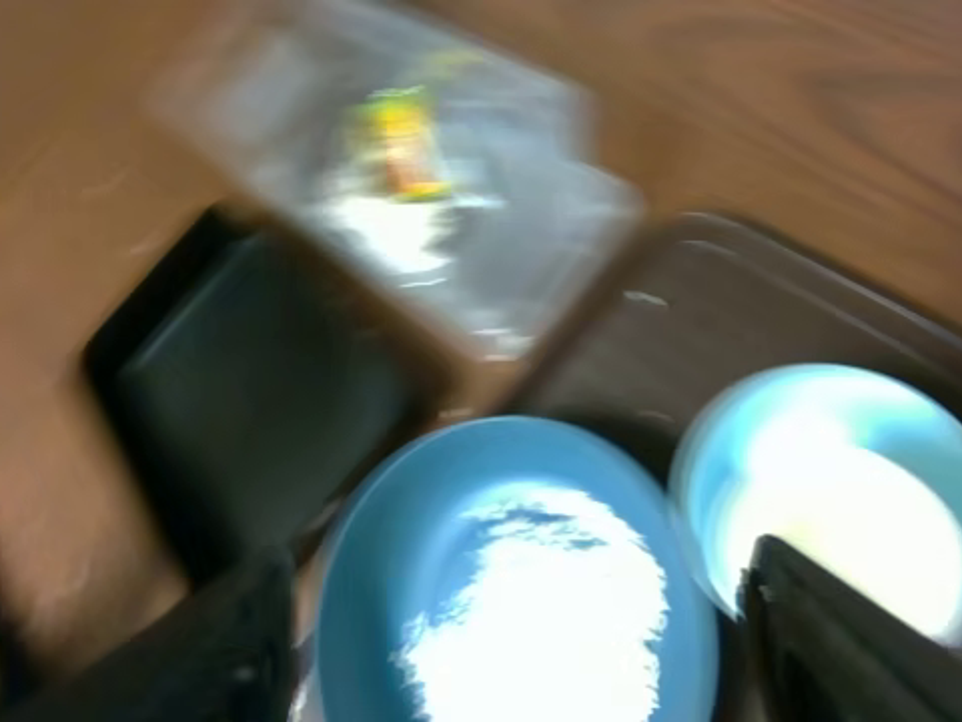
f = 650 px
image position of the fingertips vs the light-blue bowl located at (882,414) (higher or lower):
lower
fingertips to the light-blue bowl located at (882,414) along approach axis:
182 mm
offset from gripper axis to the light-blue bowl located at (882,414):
166 mm to the right, then 72 mm down
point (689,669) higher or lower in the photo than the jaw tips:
lower
